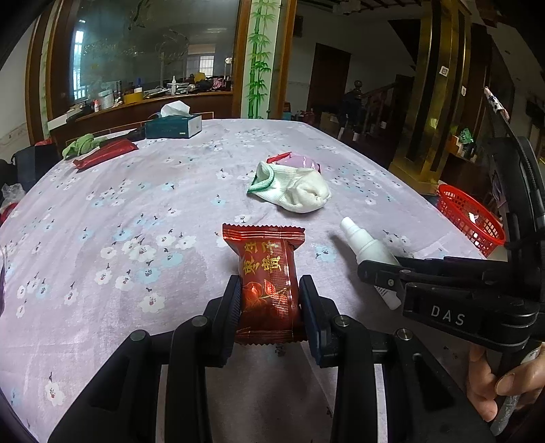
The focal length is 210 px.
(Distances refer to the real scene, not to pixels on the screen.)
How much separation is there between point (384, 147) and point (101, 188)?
3130 millimetres

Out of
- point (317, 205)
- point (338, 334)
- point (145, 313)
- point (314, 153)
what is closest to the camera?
point (338, 334)

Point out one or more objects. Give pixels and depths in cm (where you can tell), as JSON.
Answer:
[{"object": "red packet", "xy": [106, 153], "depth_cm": 35.6}, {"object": "red mesh basket", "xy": [472, 218]}, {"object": "green cloth", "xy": [80, 143]}, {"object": "tissue box", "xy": [174, 126], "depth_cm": 45.6}, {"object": "bottle", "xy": [368, 244], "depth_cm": 16.8}, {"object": "red snack wrapper", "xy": [267, 262], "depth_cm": 11.0}]

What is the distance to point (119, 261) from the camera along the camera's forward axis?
0.163 m

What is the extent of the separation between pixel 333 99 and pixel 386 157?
2820 mm

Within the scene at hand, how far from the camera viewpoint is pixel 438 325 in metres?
0.068

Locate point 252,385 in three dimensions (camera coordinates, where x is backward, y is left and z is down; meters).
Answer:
(-0.101, 0.012, 0.097)

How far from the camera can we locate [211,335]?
72mm

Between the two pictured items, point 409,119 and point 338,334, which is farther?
point 409,119

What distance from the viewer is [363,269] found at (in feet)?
0.516

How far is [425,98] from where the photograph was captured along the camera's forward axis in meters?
1.293

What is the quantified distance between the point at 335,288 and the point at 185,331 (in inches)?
5.26

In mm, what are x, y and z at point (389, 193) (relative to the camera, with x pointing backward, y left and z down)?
(-328, -209, -60)

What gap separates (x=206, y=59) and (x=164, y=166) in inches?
39.52

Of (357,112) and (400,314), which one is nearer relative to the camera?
(400,314)

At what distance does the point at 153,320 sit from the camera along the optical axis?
12.7 centimetres

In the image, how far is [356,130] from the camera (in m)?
2.987

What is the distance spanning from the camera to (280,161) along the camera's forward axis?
0.282 meters
